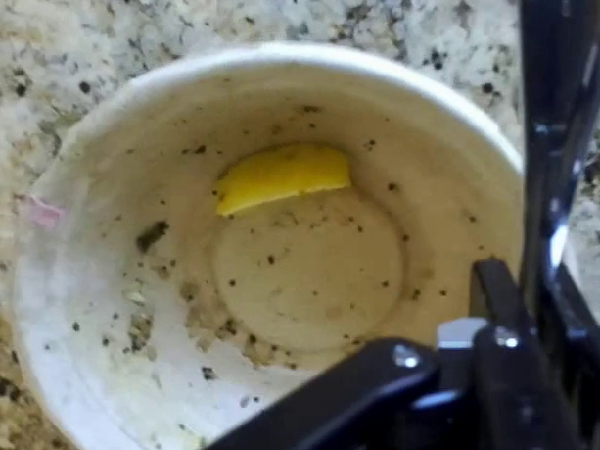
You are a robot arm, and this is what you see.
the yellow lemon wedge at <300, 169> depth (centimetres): 28.3
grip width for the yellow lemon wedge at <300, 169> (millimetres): 21
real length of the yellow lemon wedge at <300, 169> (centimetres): 5.5
